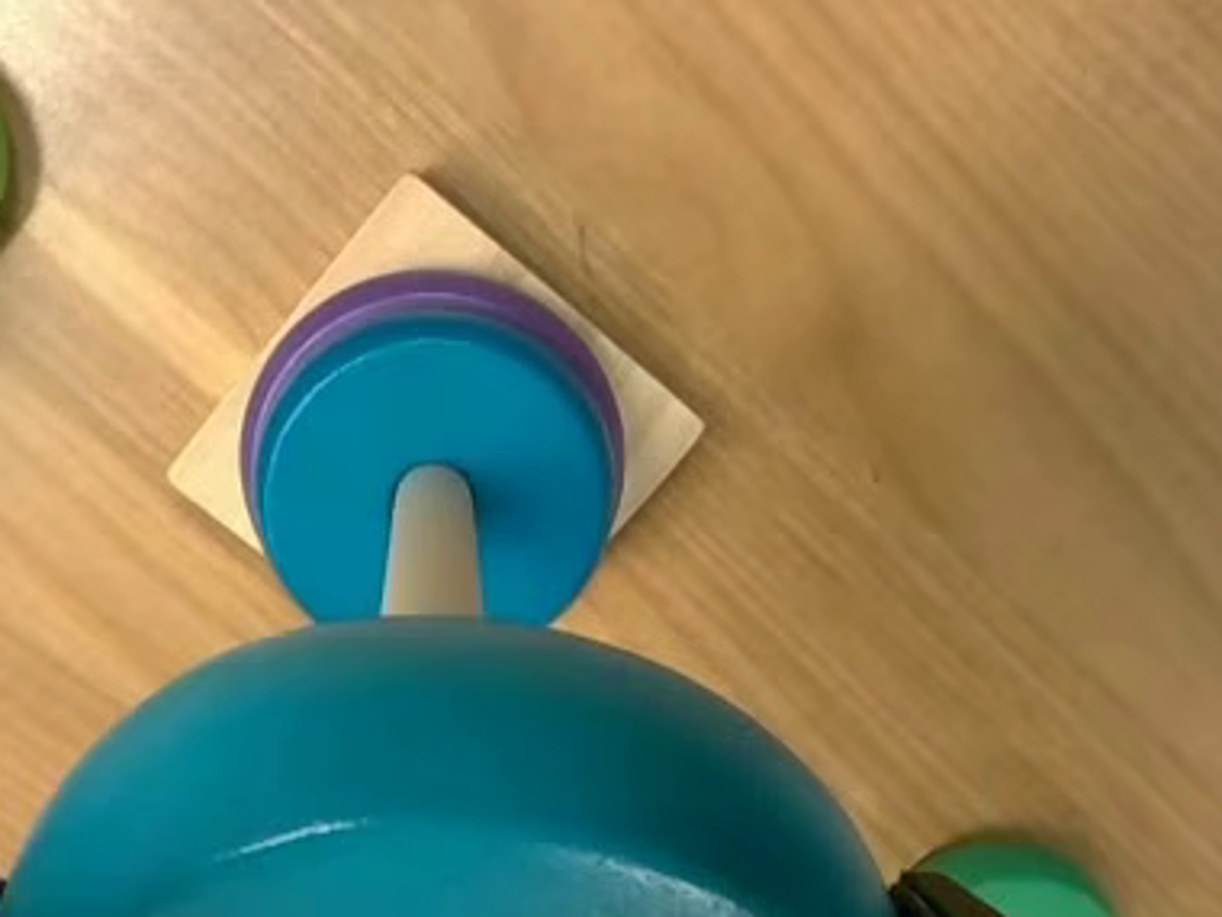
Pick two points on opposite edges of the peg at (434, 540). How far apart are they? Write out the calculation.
True span ≈ 1.3 cm
Edge pixels: (390, 540), (477, 540)
Span in pixels = 477 - 390 = 87 px
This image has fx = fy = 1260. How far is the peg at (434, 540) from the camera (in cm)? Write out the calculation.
Depth = focal length · true span / span in pixels = 1260 · 1.3 / 87 = 18.8 cm
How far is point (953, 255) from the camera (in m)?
0.275
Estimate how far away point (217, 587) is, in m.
0.296
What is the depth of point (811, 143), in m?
0.268
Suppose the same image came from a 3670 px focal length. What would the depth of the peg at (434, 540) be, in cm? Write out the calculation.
Depth = focal length · true span / span in pixels = 3670 · 1.3 / 87 = 54.8 cm
